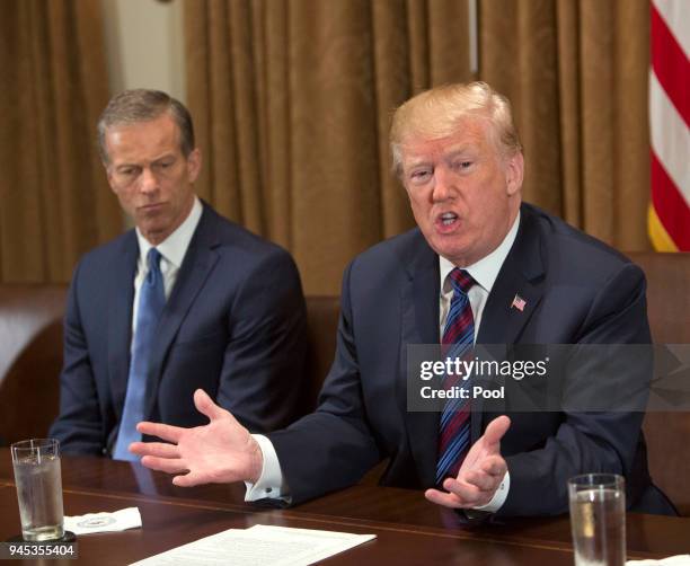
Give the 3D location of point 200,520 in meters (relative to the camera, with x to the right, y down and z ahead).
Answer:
(-0.26, 0.42, 2.10)

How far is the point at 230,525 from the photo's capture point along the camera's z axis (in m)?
2.06

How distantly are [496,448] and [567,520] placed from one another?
0.64 ft

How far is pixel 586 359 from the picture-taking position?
7.95 feet

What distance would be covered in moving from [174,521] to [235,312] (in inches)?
52.7

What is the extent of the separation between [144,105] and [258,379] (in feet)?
2.93

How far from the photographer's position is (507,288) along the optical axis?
2555mm

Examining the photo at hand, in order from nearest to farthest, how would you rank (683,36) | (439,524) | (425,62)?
1. (439,524)
2. (683,36)
3. (425,62)

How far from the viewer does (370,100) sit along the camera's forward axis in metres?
4.16

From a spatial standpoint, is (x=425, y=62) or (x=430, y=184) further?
(x=425, y=62)

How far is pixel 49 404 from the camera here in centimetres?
400

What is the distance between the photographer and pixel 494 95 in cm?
260

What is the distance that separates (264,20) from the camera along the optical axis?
4359 mm

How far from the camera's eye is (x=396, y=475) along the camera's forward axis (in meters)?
2.64

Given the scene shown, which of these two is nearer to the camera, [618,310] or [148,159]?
[618,310]

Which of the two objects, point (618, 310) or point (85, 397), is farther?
point (85, 397)

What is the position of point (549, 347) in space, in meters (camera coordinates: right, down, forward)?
(0.42, 0.13, 2.46)

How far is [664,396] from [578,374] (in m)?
0.54

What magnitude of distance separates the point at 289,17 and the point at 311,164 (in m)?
0.53

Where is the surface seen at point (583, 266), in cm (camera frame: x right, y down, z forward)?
(51, -3, 254)

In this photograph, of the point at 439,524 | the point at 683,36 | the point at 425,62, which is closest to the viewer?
the point at 439,524

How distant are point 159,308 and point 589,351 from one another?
146cm

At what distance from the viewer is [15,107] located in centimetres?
511
